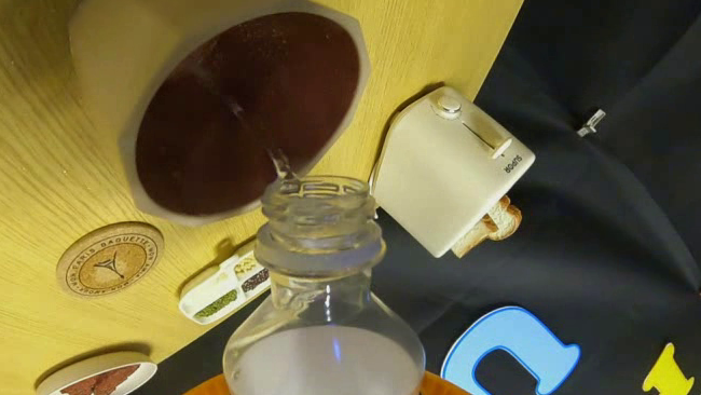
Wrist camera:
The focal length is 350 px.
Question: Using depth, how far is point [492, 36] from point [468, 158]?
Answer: ~25.9 cm

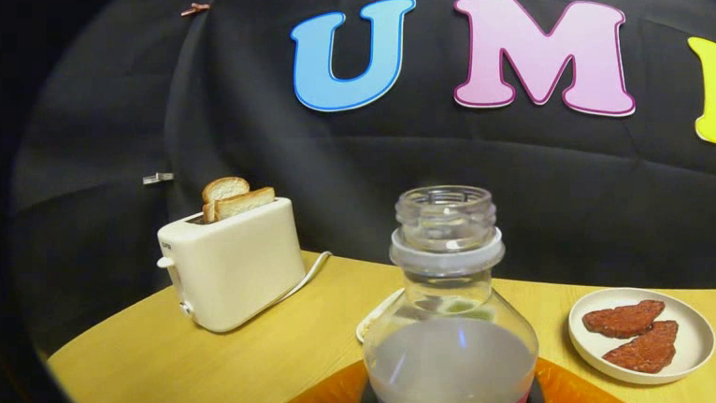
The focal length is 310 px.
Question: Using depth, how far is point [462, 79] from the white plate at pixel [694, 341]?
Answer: ~59.9 cm

